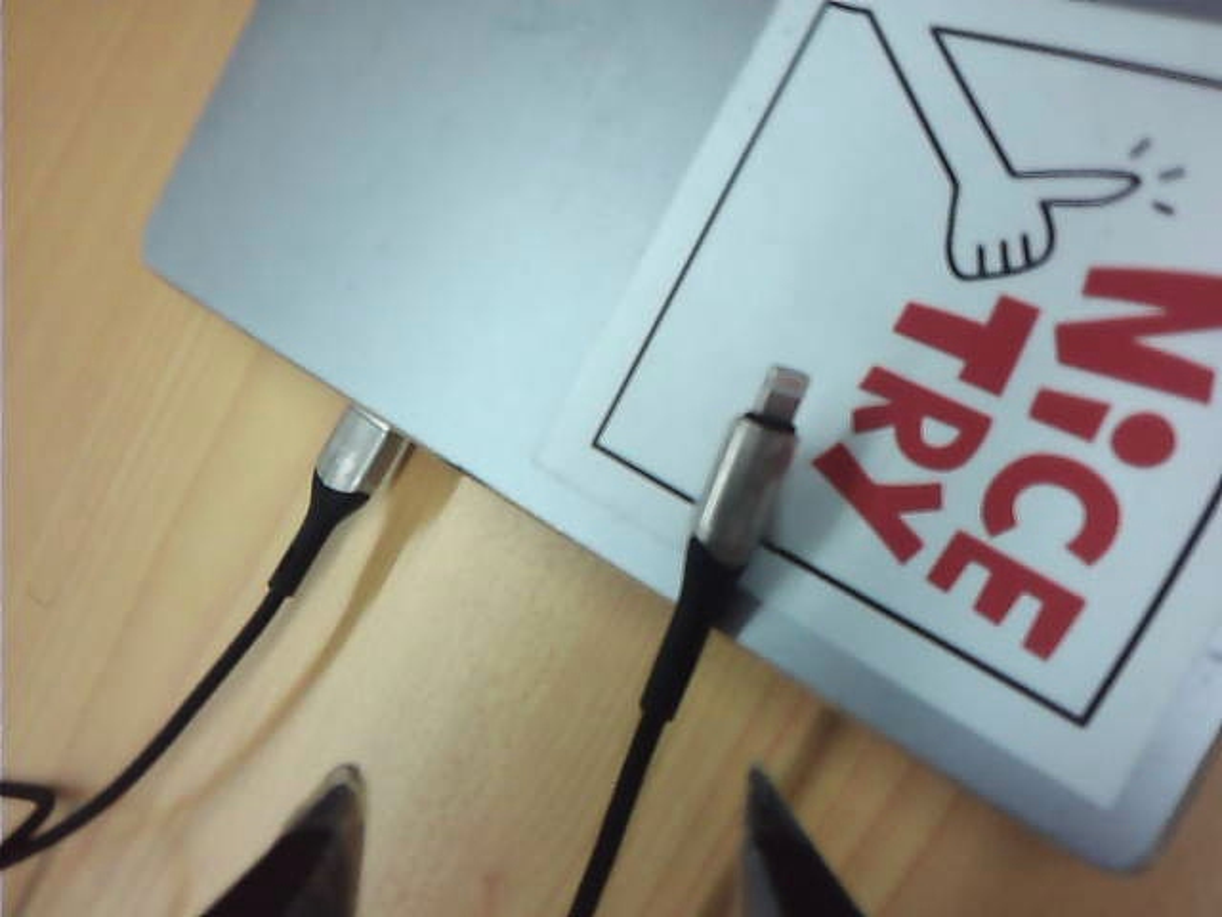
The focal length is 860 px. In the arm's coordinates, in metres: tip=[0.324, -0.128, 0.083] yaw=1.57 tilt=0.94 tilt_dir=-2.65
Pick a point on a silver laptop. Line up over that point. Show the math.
Silver laptop: pixel (480, 191)
Where the gripper would land: (741, 784)
Offset right in the picture: about -0.036 m
Offset up in the picture: about 0.101 m
Picture right, in the arm's axes = (cos(yaw), sin(yaw)) = (cos(1.57), sin(1.57)) = (0.001, 1.000)
Picture up, in the arm's axes = (-sin(yaw), cos(yaw)) = (-1.000, 0.001)
Move = offset right * picture right + offset up * picture up = -0.036 * (0.001, 1.000) + 0.101 * (-1.000, 0.001) = (-0.101, -0.036) m
Goal = tip + move = (0.324, -0.128) + (-0.101, -0.036) = (0.223, -0.164) m
Distance to move = sqrt((-0.101)^2 + (-0.036)^2) = 0.107 m
Lined up to begin with (within 0.02 m)? 0.107 >= 0.02, so no
